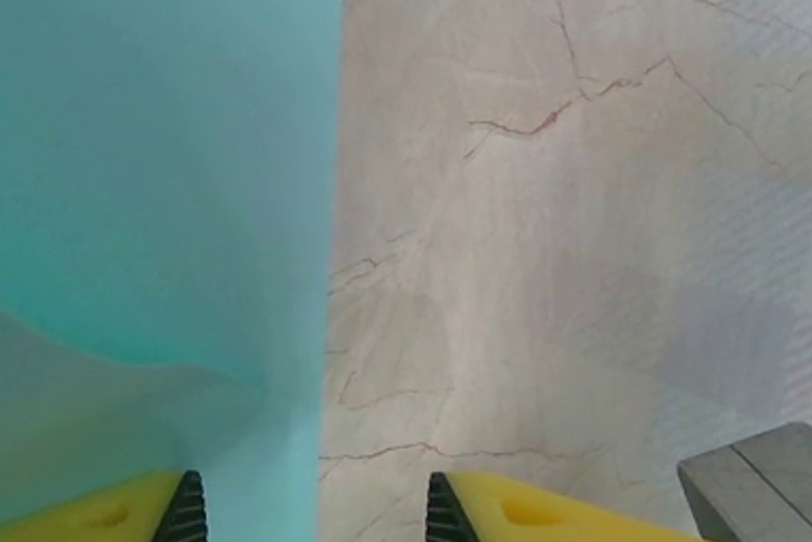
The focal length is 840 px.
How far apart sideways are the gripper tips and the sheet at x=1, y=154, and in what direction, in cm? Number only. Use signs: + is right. -2.7
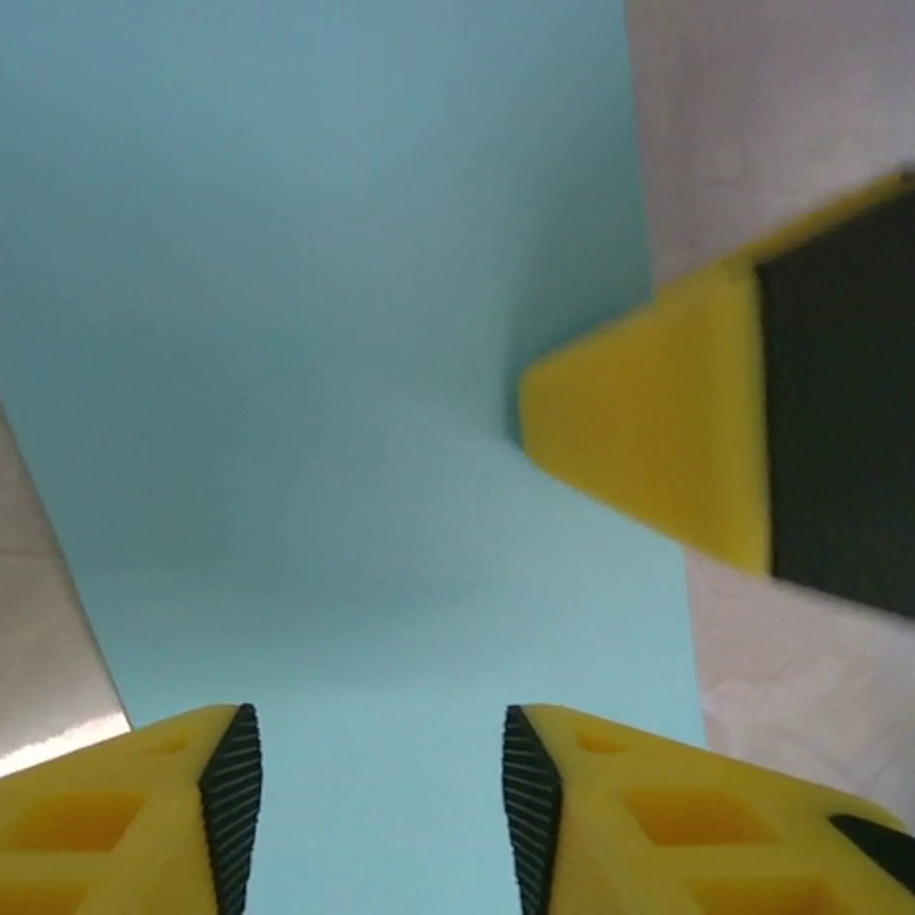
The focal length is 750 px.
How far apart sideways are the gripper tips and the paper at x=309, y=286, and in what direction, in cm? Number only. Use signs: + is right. -1.2
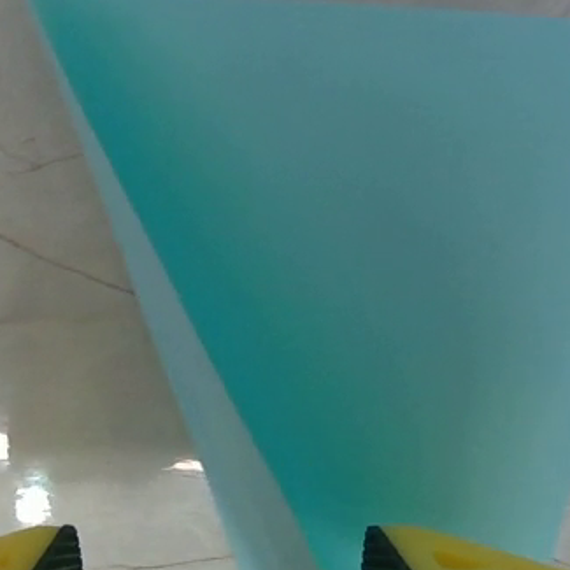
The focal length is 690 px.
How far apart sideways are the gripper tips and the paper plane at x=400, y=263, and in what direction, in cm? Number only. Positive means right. 2.9
